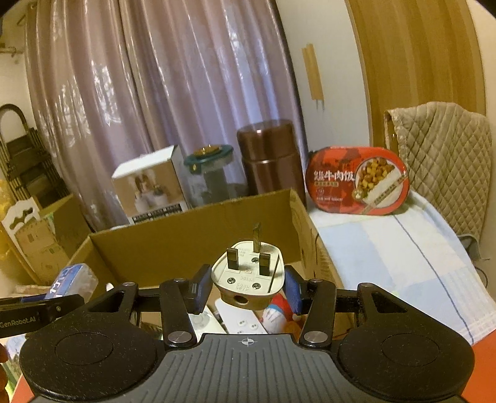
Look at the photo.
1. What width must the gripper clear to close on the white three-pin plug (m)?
0.048m
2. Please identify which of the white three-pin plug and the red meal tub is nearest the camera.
the white three-pin plug
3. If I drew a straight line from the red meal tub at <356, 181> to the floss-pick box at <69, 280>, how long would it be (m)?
0.469m
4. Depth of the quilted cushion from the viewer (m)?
0.403m
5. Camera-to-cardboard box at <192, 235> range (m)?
0.322m
